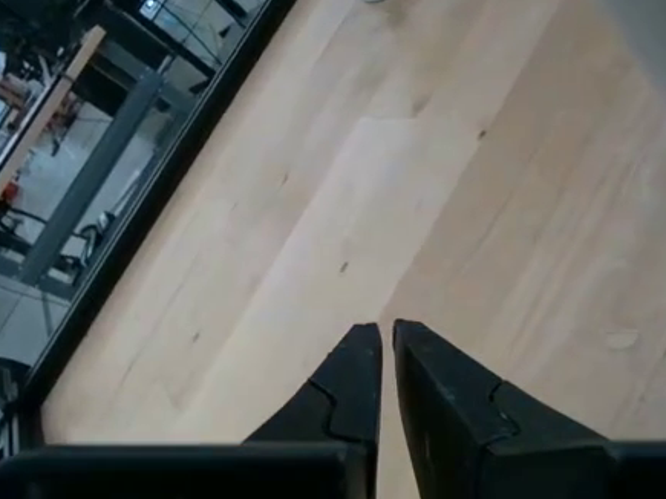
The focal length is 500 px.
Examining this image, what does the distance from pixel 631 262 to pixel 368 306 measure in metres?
0.104

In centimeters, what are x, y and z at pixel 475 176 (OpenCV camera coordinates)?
(5.8, -3.0, 20.3)

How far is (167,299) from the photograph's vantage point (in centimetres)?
37.1

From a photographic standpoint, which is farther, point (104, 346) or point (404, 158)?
point (104, 346)

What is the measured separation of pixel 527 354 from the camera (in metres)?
0.156

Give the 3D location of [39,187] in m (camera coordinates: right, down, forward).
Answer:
(-1.370, -0.289, 2.303)

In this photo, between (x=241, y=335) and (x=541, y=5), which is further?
(x=241, y=335)

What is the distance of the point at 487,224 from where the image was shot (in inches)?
7.43

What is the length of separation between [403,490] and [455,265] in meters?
0.082

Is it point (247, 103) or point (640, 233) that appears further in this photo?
point (247, 103)

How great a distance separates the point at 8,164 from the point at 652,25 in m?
2.508

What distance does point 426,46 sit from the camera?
0.270 m

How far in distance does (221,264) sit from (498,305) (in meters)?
0.210

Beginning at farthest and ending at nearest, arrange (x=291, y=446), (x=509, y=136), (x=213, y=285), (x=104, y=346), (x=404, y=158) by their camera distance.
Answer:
(x=104, y=346) → (x=213, y=285) → (x=404, y=158) → (x=509, y=136) → (x=291, y=446)

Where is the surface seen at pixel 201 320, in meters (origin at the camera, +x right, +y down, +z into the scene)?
(-0.084, 0.046, 0.319)

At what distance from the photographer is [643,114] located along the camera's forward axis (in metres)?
0.160

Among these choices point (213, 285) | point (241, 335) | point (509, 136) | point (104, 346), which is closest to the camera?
point (509, 136)

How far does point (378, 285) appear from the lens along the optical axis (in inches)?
8.56

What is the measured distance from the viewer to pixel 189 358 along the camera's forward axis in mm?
309

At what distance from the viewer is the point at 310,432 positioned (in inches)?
2.40

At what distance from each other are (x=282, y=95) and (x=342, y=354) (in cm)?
32.7

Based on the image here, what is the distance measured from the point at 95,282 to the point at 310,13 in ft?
1.009

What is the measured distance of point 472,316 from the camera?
6.93 inches
